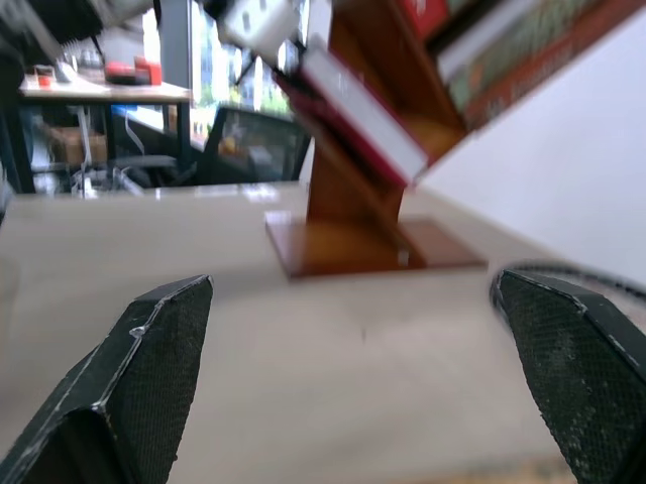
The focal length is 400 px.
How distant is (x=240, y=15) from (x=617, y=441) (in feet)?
1.042

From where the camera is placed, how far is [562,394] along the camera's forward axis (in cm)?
7.5

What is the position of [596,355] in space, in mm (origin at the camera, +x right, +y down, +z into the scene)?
(47, 19, 67)

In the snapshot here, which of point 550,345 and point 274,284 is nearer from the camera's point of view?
point 550,345

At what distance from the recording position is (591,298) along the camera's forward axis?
73 millimetres

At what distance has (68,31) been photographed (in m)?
0.316

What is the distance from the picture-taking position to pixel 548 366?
0.263ft

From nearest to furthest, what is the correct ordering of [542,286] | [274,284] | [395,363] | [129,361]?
[129,361] < [542,286] < [395,363] < [274,284]

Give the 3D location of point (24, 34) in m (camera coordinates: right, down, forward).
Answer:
(-0.232, -0.165, 0.310)

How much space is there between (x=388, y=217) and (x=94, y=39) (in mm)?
360

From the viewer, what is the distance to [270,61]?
12.28 inches

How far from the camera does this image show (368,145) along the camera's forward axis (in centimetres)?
37.0

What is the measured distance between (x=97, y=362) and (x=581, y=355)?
0.271ft

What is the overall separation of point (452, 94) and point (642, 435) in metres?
0.426

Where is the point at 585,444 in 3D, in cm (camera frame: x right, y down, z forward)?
(4.7, 3.6, 6.9)

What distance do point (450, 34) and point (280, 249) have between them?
0.314m

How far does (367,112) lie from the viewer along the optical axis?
0.358 m

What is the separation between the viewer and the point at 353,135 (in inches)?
14.52

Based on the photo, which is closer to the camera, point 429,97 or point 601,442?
point 601,442

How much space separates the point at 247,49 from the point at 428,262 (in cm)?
34.9

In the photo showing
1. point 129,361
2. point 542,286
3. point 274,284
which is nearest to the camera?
point 129,361

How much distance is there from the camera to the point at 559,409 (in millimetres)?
77

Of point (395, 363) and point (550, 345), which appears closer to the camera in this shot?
point (550, 345)
